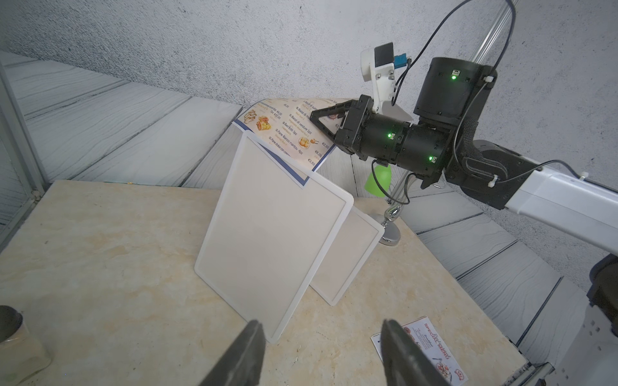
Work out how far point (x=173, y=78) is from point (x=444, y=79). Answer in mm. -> 553 mm.
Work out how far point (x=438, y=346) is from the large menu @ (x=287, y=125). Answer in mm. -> 591 mm.
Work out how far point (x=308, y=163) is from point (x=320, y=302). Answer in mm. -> 320 mm.
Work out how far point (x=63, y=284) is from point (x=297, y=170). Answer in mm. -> 413 mm.
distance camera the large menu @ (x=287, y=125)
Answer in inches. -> 13.4 in.
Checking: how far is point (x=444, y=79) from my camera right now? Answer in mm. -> 243 mm.
